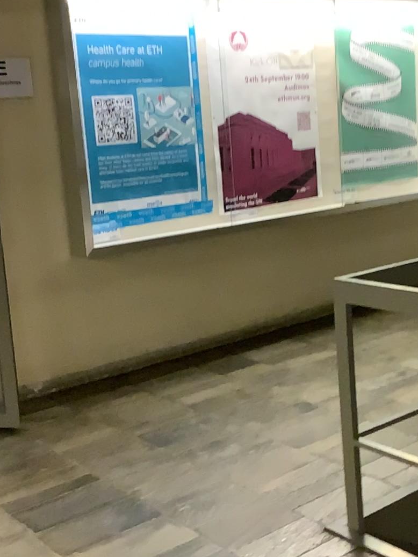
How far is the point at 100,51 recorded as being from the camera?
15.4 ft

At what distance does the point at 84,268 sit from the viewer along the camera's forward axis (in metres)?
4.82

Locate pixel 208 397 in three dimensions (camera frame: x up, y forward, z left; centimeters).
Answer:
(-62, 453, 0)

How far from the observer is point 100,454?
3.84 m

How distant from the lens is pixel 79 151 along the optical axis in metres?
4.63

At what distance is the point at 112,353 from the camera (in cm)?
504

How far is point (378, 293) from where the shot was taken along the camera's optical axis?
8.92 feet

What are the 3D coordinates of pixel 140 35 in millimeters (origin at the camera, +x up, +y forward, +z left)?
(1386, 4847, 390)

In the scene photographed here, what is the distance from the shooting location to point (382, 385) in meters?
4.35

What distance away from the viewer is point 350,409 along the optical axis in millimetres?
2888

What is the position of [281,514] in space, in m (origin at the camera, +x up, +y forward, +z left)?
(-0.86, 3.15, -0.26)

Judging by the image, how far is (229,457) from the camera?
369cm
